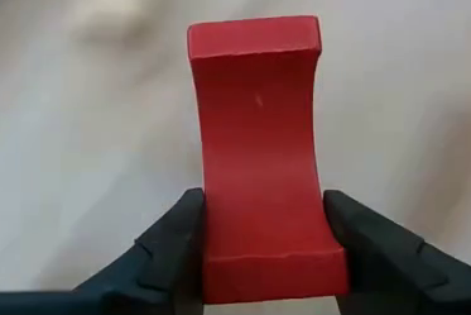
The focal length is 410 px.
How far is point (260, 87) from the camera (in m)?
0.100
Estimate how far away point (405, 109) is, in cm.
19.1
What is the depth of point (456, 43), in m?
0.206
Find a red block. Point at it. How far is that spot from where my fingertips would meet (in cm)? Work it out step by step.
Where the fingertips would meet: at (264, 212), depth ≈ 11.0 cm
Red block: at (274, 257), depth ≈ 8.2 cm
Ahead = object depth - fingertip depth = 8.2 - 11.0 = -2.8 cm
Right of the fingertips ≈ 0.0 cm
Down from the fingertips ≈ 0.4 cm
Straight-line distance = √(ahead² + right² + down²) = √((-2.8)² + 0.0² + 0.4²) = 2.8 cm
